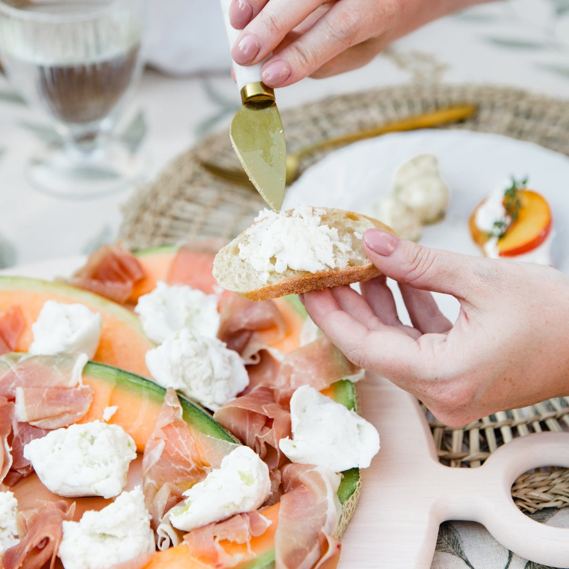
lens-to-prosciutto slice located at 175,459 distance (centimeters) = 46
more distant: the slice of baguette located at 291,277 or the gold serving utensil located at 352,136 = gold serving utensil
the peach slice located at 521,227 depth from viewpoint (centimeters) = 66
camera depth of the point at 116,400 (centimeters) = 48
real distance the slice of baguette located at 291,277 to the prosciutto slice located at 175,459 (centimeters) = 10
depth at the point at 96,484 (centimeters) = 45
distance the gold serving utensil located at 352,136 to the point at 116,400 (centimeters) = 33
more distant: the point at 46,69 or the point at 464,59 = point at 464,59
